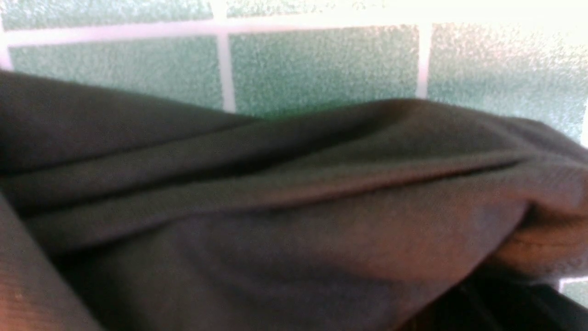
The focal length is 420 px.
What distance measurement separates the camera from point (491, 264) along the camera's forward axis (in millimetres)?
93

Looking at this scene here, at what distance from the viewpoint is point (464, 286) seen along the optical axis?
3.57 inches

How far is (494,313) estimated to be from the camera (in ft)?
0.28

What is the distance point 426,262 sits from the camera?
90 millimetres
